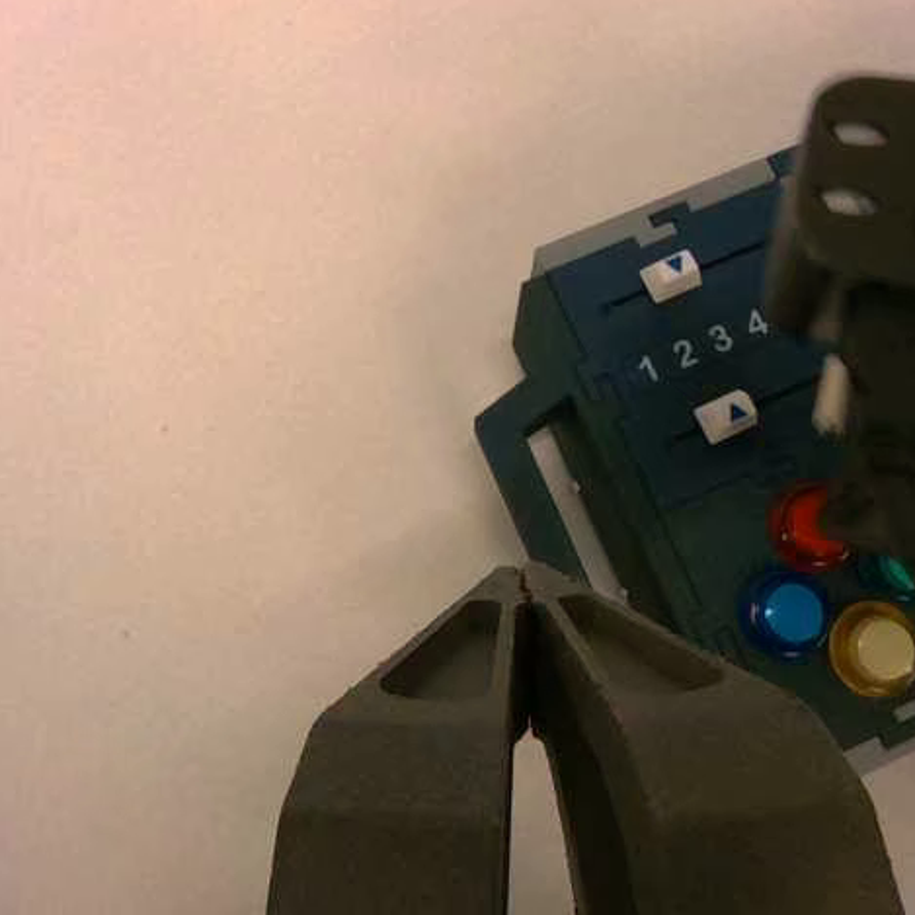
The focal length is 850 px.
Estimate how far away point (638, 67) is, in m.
0.430
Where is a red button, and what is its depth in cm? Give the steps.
Pixel: (806, 529)
Endpoints: (790, 491), (820, 570)
Span in pixels = √((820 - 790)² + (570 - 491)²) = 85 px
Physical span ≈ 3.0 cm
Distance from the camera = focal length × physical span / span in pixels = 850 × 3.0 / 85 = 30.0 cm
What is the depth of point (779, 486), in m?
0.305
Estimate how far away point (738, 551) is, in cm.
30.1
